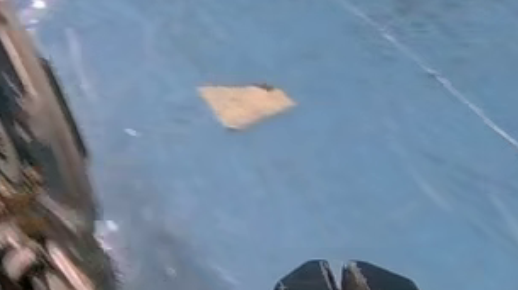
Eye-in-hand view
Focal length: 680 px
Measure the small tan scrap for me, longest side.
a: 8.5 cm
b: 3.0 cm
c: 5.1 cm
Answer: b
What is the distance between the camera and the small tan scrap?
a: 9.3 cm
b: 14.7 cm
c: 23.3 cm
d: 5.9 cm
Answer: c
